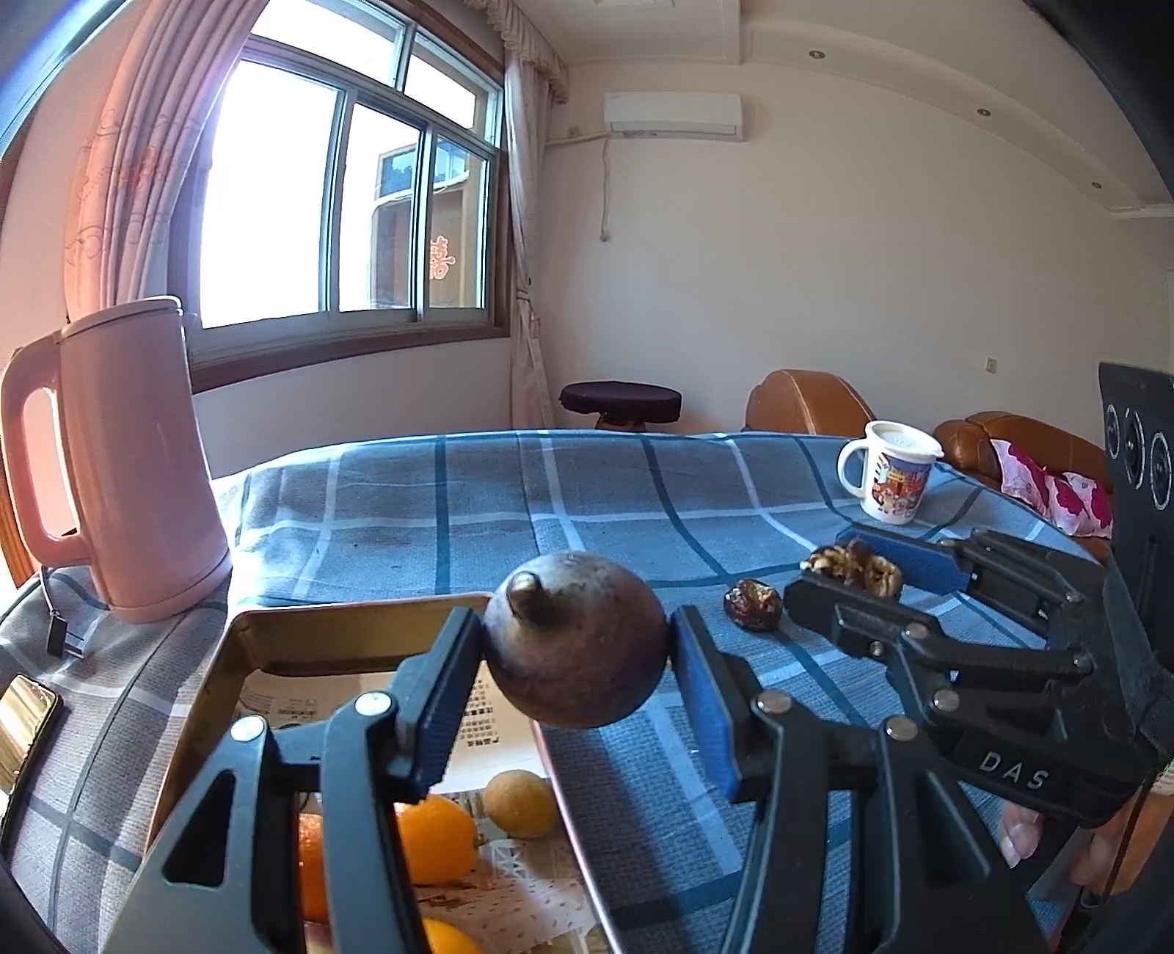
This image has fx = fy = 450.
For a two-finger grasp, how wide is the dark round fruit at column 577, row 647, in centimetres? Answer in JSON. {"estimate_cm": 5}
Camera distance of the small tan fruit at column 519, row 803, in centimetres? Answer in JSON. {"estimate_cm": 13}
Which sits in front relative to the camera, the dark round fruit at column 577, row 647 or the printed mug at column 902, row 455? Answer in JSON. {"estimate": "dark round fruit"}
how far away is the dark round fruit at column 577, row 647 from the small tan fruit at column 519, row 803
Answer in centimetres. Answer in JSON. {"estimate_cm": 8}
